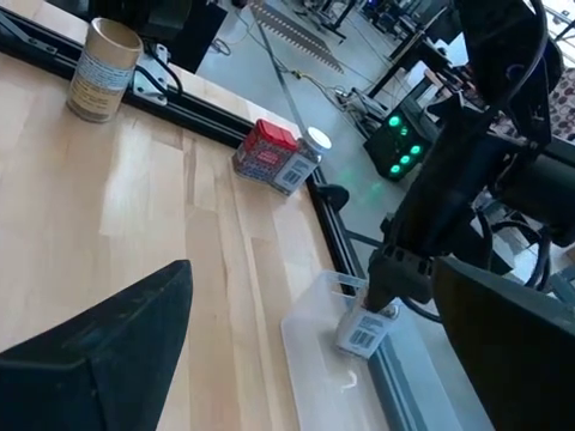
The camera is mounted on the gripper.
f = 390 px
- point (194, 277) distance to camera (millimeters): 414
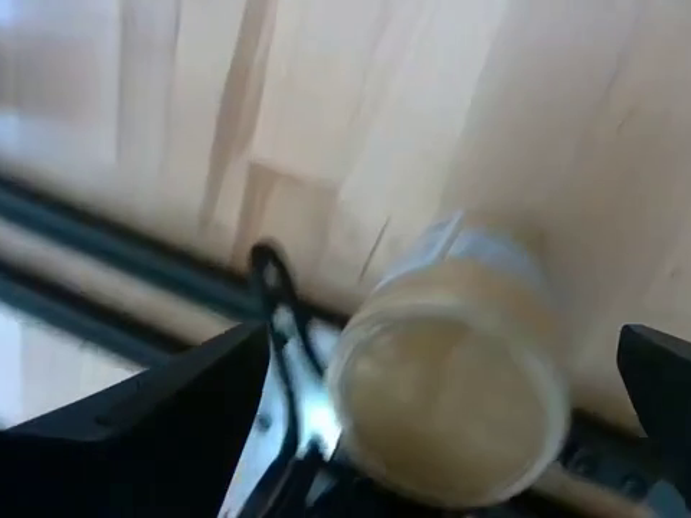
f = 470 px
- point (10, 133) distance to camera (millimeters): 282
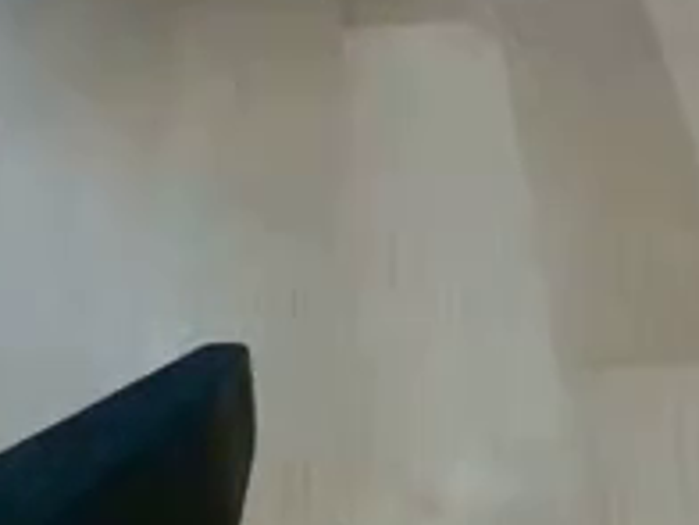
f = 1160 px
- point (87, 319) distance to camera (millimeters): 280
